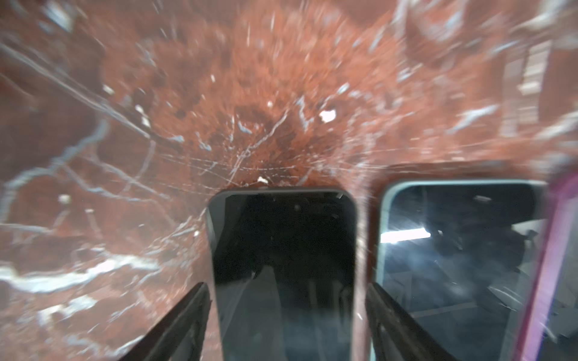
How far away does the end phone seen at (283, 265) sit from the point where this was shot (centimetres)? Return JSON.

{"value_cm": 10.2}

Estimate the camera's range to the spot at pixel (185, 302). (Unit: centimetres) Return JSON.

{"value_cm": 7.9}

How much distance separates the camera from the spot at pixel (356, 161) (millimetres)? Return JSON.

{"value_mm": 98}

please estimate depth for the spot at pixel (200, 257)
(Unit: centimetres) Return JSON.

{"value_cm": 10.9}

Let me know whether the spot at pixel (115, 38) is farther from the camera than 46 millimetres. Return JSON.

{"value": true}

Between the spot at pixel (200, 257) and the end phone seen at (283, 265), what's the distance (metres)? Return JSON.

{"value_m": 0.046}

